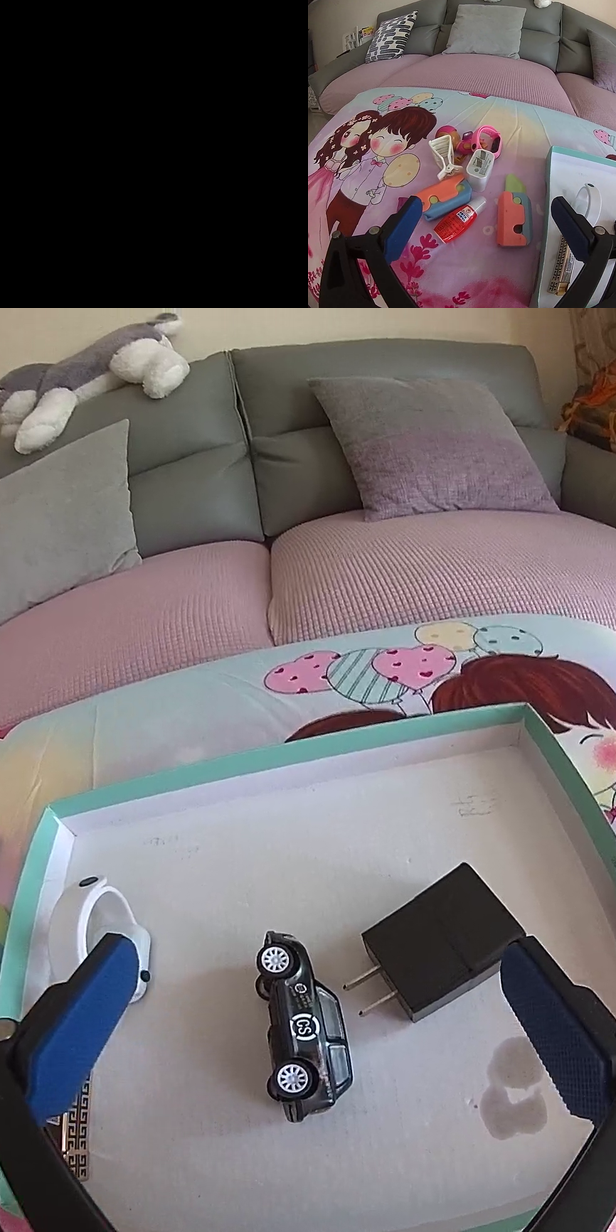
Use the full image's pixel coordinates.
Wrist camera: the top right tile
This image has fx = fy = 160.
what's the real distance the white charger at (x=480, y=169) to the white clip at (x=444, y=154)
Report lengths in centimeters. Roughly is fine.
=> Roughly 5 cm in a straight line.
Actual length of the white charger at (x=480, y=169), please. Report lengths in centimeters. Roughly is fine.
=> 5 cm or so.
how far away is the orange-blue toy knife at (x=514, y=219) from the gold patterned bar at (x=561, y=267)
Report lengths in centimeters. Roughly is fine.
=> About 8 cm, straight-line.
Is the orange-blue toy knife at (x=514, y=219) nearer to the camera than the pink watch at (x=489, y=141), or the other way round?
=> The orange-blue toy knife is closest.
